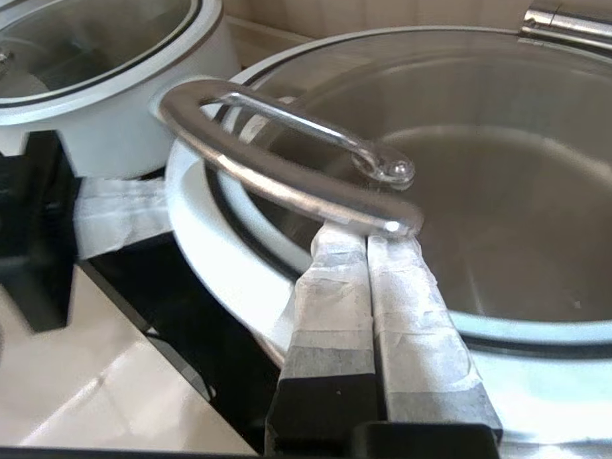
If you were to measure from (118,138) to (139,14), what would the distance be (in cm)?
23.9

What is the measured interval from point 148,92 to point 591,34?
0.400 metres

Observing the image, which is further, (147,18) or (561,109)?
(147,18)

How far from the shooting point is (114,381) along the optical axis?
13.86 inches

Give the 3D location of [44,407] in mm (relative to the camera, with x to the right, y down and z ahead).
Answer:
(-208, 142, 347)

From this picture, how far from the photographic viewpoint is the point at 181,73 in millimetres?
451

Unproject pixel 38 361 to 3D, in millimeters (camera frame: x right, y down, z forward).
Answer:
(-230, 113, 377)

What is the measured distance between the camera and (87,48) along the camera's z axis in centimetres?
59.6

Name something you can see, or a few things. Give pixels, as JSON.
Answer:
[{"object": "arched steel handle", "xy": [280, 172]}]

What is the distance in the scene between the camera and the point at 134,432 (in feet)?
1.057

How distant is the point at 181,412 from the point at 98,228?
6.90 inches

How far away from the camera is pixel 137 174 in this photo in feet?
1.630

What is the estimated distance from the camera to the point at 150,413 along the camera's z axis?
1.080ft

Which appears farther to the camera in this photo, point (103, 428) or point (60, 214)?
point (103, 428)

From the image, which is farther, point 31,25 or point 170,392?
point 31,25

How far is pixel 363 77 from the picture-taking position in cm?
33.0

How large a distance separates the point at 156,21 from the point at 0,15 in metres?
0.252

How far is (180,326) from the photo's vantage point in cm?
37.6
